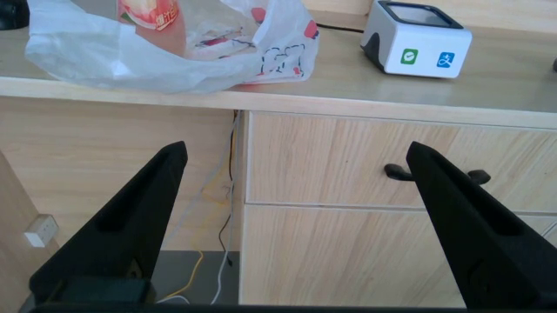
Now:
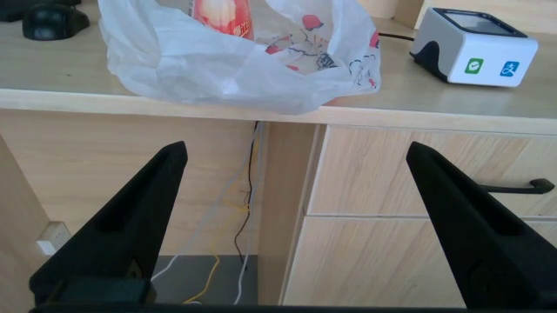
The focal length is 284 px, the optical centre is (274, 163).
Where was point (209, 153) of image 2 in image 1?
[188, 148]
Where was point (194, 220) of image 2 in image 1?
[178, 215]
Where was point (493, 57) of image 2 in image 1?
[427, 48]
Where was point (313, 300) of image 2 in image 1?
[270, 291]
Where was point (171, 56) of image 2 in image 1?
[42, 34]
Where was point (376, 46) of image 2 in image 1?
[313, 37]
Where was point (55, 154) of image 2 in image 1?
[39, 147]
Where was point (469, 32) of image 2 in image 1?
[402, 23]
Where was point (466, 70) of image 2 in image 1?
[402, 61]
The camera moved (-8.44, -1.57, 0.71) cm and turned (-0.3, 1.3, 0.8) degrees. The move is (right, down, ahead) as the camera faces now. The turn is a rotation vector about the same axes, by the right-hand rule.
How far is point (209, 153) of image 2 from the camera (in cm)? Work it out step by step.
In image 1: (188, 148)
Lens distortion: small
Without the rotation = (188, 148) rotated by (0.3, -1.3, -0.8) degrees = (181, 148)
Parallax in x = 181 - 209 = -28 px
Pixels from centre = 181 - 274 = -93 px
Depth = (focal length * move right - pixels from centre * move ahead) / parallax = (284 * (-8.44) - (-93) * 0.71) / (-28) = (-2396.96 - (-66.03)) / (-28) = -2330.93 / (-28) = 83.2 cm
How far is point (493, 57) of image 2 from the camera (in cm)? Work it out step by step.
In image 1: (427, 48)
Lens distortion: small
Without the rotation = (427, 48) rotated by (0.3, -1.3, -0.8) degrees = (417, 46)
Parallax in x = 417 - 493 = -76 px
Pixels from centre = 417 - 274 = 143 px
Depth = (focal length * move right - pixels from centre * move ahead) / parallax = (284 * (-8.44) - 143 * 0.71) / (-76) = (-2396.96 - 101.53) / (-76) = -2498.49 / (-76) = 32.9 cm
